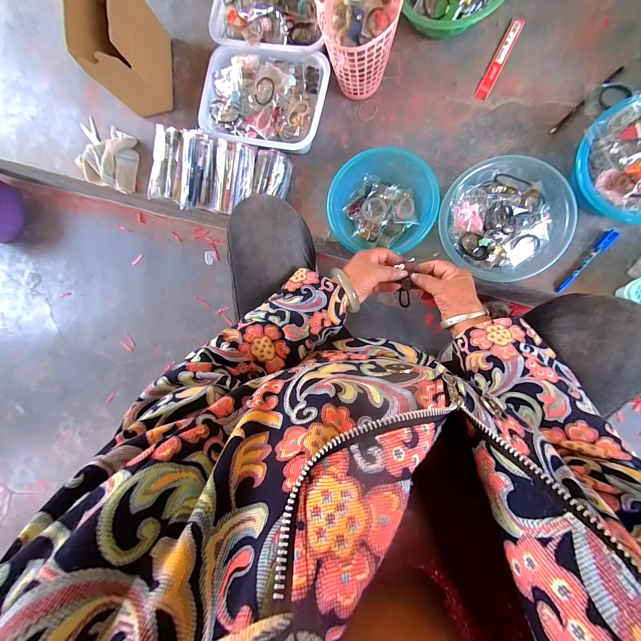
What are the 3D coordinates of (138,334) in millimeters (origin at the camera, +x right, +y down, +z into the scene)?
(-639, 50, 963)

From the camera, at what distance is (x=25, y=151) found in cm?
80.5

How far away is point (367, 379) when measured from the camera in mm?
233

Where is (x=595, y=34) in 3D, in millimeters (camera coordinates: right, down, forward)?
(579, -603, 576)

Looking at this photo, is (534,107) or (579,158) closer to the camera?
(579,158)

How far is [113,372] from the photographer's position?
3.314 ft

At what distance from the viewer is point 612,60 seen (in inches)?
22.41

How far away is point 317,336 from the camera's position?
373 millimetres

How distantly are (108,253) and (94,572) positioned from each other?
116.8 centimetres

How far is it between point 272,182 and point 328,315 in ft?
1.38

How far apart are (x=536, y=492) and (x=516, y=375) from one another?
0.24 m

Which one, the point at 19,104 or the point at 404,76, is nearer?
the point at 404,76

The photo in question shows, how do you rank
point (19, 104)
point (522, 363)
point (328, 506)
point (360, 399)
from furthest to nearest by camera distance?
point (19, 104) > point (522, 363) > point (360, 399) > point (328, 506)

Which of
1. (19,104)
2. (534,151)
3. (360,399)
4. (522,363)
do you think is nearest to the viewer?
(360,399)

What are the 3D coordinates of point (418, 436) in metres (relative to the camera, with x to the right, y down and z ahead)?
(0.050, 0.060, 0.140)

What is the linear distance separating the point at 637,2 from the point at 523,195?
48.5 cm

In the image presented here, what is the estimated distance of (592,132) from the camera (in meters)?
0.51

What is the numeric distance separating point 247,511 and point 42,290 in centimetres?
136.3

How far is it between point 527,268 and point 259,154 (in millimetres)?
627

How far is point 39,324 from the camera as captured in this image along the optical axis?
3.420ft

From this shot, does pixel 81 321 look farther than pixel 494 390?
Yes

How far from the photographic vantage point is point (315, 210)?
0.67 meters

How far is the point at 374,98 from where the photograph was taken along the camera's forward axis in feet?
2.11
